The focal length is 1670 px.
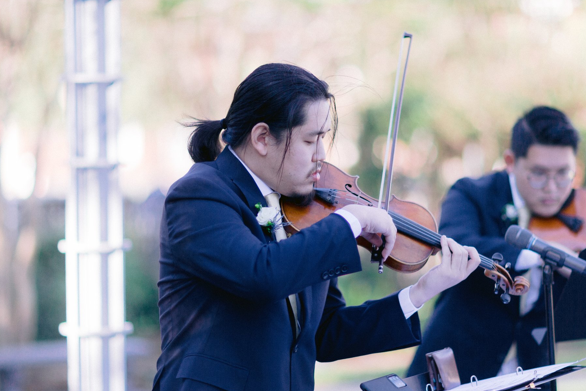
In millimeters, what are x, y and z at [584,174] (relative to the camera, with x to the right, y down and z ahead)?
(3927, -280, 22449)

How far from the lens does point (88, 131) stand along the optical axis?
6378mm

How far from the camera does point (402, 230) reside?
501 cm

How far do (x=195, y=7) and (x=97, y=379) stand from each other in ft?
47.0

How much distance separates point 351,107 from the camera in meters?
21.9

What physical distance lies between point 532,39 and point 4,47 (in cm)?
792

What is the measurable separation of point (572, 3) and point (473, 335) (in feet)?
52.0

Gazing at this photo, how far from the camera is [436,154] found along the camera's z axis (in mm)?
24744

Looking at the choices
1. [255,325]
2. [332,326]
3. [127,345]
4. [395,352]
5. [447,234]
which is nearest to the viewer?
[255,325]

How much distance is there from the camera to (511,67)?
21468 mm

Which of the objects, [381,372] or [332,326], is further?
[381,372]

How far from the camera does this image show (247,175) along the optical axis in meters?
4.52

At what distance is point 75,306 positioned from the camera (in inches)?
250

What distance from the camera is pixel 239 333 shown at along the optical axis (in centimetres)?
426

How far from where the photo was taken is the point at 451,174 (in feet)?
82.6

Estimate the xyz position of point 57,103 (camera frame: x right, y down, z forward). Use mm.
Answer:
(-2422, -944, 17196)

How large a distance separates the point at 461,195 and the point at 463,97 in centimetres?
1583

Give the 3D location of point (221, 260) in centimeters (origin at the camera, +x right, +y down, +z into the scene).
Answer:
(-17, 16, 398)

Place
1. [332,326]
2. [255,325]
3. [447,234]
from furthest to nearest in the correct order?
[447,234], [332,326], [255,325]

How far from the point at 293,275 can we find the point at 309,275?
0.27ft

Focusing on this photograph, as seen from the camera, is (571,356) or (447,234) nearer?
(447,234)

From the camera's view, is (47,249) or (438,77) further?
(438,77)

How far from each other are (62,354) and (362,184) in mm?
8574
